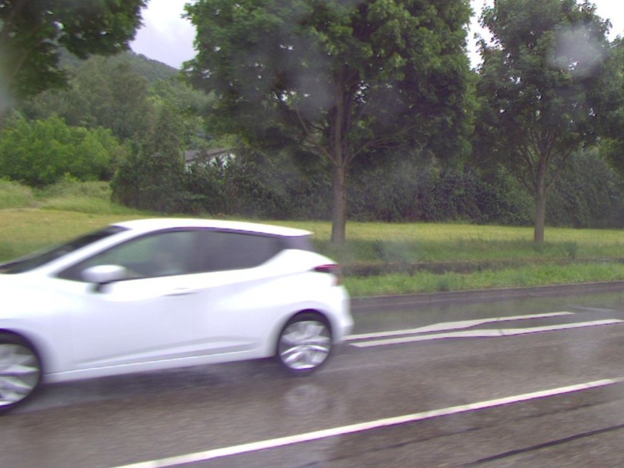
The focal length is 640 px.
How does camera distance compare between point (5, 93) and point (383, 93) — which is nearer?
point (5, 93)

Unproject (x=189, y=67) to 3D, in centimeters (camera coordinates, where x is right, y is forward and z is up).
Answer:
(-357, 1967, 478)

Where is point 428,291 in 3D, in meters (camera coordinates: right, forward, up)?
(2.33, 12.51, -1.10)

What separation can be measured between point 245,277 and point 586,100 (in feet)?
63.2

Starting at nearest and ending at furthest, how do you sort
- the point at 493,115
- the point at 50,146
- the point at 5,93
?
1. the point at 5,93
2. the point at 493,115
3. the point at 50,146

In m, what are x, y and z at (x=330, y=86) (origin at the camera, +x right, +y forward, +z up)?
(0.61, 20.55, 4.57)

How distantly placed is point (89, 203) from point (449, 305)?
33904 millimetres

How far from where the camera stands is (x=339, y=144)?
19509 millimetres

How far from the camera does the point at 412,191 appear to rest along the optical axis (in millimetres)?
60979

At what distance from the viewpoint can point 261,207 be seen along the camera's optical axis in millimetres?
49440

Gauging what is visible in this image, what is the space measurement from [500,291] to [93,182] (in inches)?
1809

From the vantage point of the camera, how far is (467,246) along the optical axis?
74.4ft

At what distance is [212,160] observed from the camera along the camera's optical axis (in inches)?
1995

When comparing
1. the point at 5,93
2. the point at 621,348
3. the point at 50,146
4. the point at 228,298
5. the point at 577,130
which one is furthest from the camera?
the point at 50,146

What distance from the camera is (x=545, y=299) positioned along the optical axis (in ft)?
48.9

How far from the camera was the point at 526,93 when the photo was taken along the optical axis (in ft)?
67.8

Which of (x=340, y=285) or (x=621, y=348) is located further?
(x=621, y=348)

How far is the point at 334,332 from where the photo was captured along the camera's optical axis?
6.36m

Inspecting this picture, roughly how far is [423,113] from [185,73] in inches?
290

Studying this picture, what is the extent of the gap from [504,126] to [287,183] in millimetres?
31017

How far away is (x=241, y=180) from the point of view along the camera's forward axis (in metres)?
49.4

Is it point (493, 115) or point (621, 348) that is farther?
point (493, 115)

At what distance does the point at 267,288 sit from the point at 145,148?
40417mm
